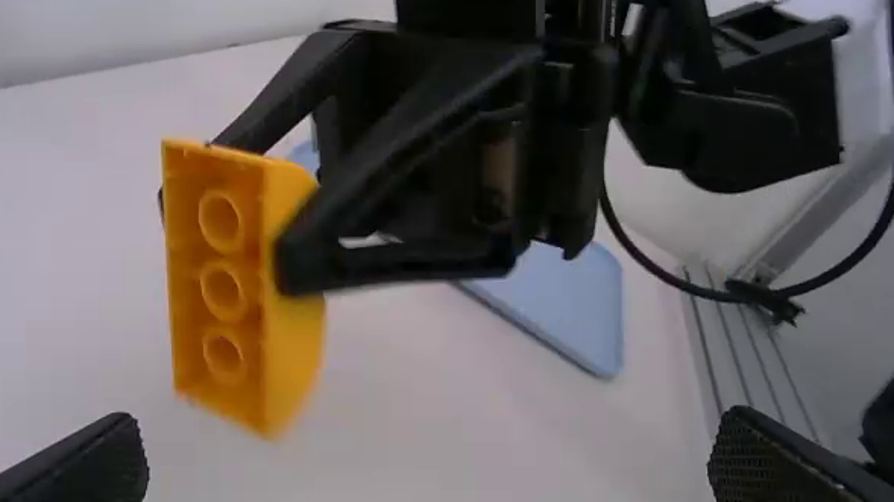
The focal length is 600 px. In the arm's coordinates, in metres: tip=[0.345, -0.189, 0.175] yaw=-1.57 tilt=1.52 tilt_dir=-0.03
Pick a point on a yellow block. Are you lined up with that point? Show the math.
Yellow block: pixel (229, 291)
Where the gripper would land if it went straight down: below the image
Gap right in the image ≈ -0.040 m
Gap up in the image ≈ 0.037 m
Image right, in the arm's axes = (cos(yaw), sin(yaw)) = (cos(-1.57), sin(-1.57)) = (0.001, -1.000)
Image up, in the arm's axes = (-sin(yaw), cos(yaw)) = (1.000, 0.001)
Move = gap right · image right + gap up · image up = -0.040 · (0.001, -1.000) + 0.037 · (1.000, 0.001) = (0.037, 0.040) m
New position = tip + move = (0.345, -0.189) + (0.037, 0.040) = (0.382, -0.149) m
Length of the move = √(0.037² + 0.040²) = 0.054 m
Lined up (within 0.02 m)? 0.054 ≥ 0.02, so no
